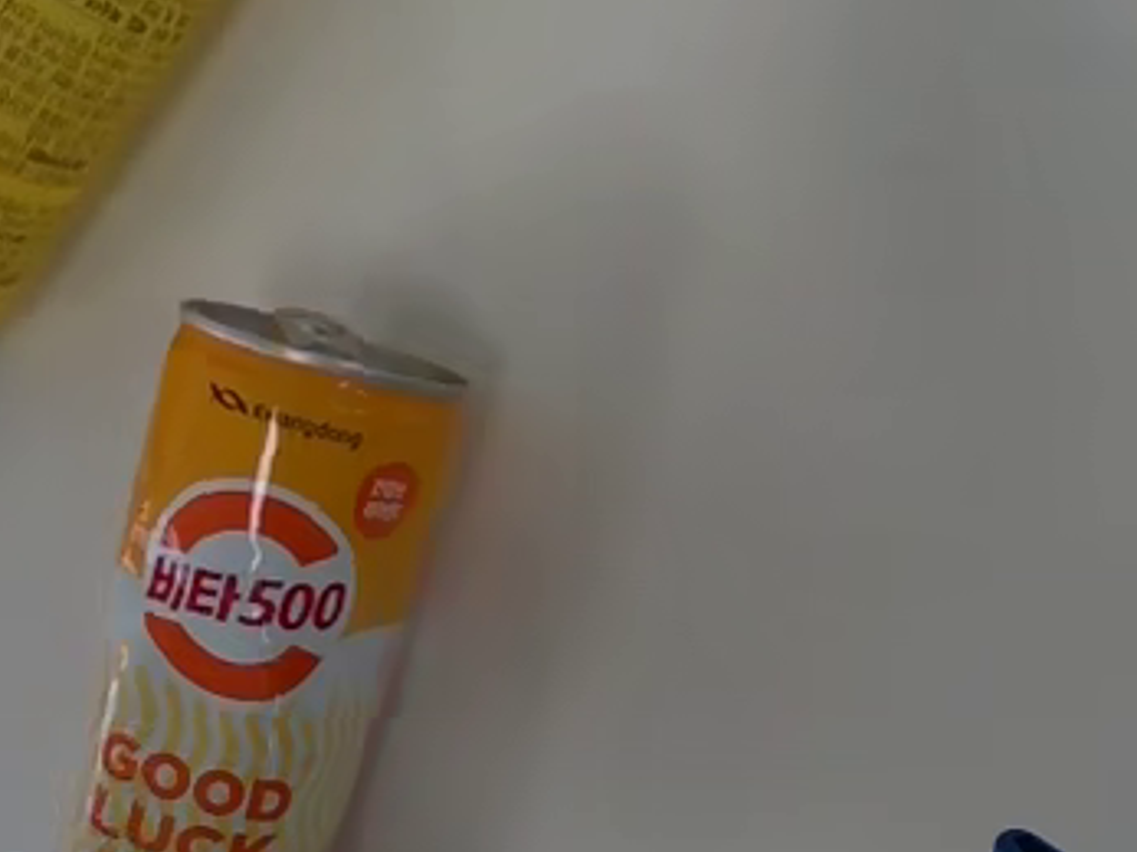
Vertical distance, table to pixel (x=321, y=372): 2 inches
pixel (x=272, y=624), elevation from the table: 2 inches
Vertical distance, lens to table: 9 inches
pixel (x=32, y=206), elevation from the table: 1 inch
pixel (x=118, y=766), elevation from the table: 2 inches
